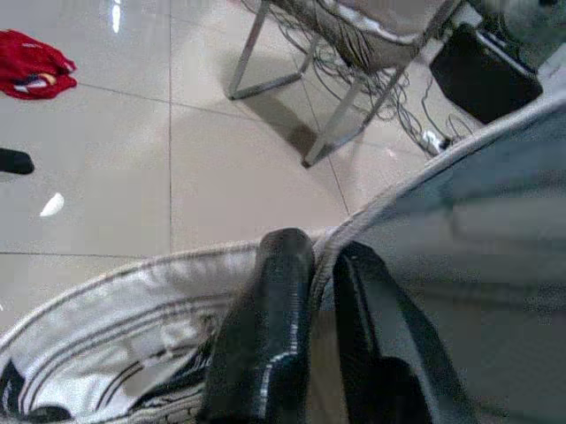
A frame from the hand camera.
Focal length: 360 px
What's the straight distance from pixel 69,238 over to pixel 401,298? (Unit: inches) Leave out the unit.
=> 34.6
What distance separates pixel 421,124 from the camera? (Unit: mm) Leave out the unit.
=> 1761
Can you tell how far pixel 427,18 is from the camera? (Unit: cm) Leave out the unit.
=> 101.8
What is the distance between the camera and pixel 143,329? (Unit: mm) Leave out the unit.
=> 167
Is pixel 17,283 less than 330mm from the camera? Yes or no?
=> No.
